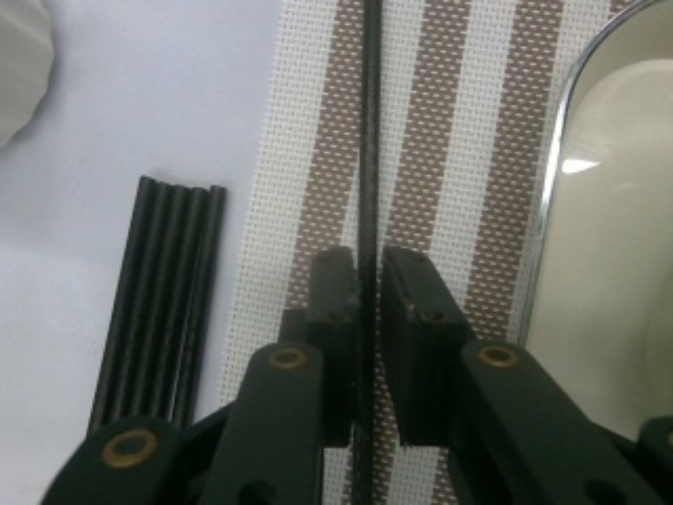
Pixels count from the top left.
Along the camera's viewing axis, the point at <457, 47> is 11.7 centimetres out.
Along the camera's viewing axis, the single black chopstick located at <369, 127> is 11.7 centimetres out.
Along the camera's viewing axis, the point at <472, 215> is 11.7 centimetres out.
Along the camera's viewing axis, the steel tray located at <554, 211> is 11.5 centimetres out.
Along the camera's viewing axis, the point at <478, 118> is 11.7 centimetres out.
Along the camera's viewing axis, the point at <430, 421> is 7.7 centimetres out.
